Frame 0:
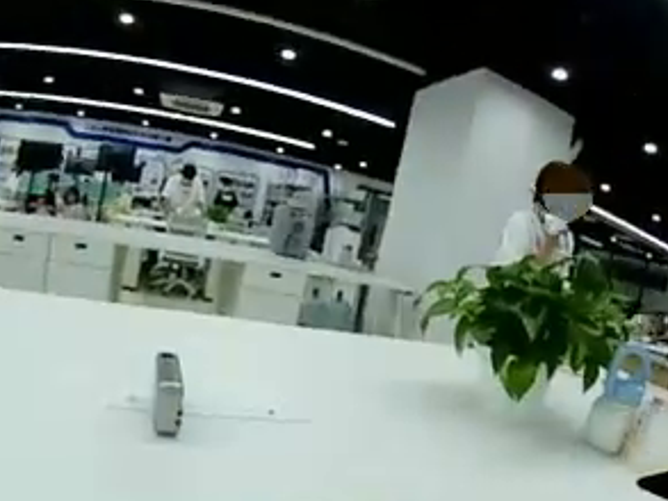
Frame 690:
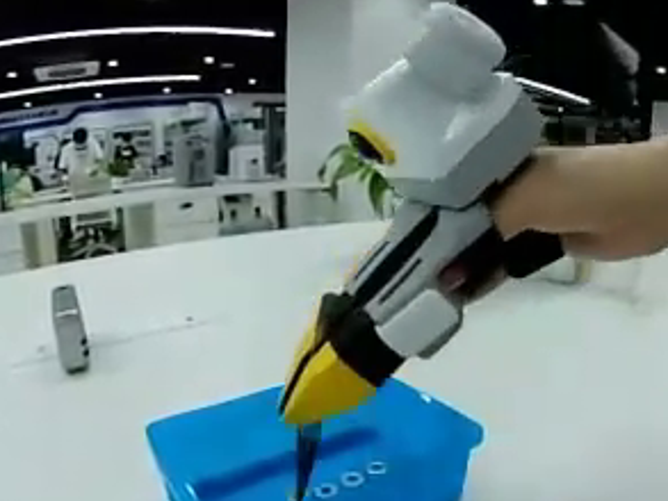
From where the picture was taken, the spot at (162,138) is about 16.7 ft away.
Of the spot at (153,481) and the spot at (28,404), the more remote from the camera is the spot at (28,404).
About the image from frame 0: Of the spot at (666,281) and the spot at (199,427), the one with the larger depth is the spot at (666,281).
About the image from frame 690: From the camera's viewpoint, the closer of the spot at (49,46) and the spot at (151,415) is the spot at (151,415).
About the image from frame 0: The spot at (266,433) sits 1.9 ft from the camera.
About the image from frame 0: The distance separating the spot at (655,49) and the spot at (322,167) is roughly 12.7 ft.
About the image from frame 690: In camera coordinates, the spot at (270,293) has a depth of 2.3 ft.
